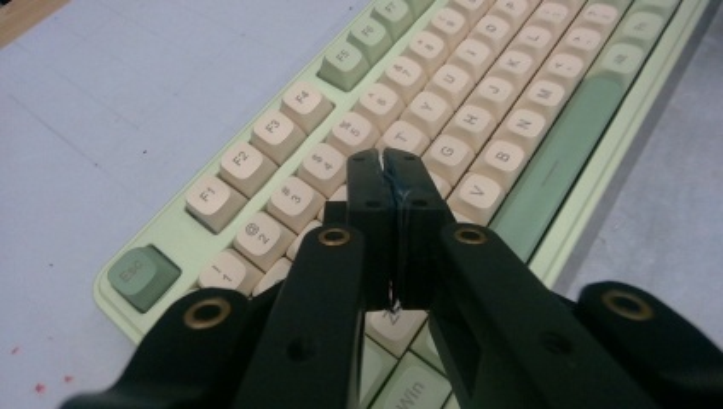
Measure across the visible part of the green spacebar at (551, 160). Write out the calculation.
Real size: about 1.7 cm
Edge pixels: (538, 152), (577, 175)
Size in the image = sqrt((577 - 538)^2 + (175 - 152)^2) = 45 px
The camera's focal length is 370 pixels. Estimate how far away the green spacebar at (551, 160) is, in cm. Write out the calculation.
Depth = focal length * real size / size in the image = 370 * 1.7 / 45 = 14.0 cm
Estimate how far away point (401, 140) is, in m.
0.152
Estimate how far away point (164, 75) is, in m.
0.234
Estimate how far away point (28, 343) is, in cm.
16.4
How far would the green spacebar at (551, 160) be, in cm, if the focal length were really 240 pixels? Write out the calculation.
Depth = focal length * real size / size in the image = 240 * 1.7 / 45 = 9.1 cm
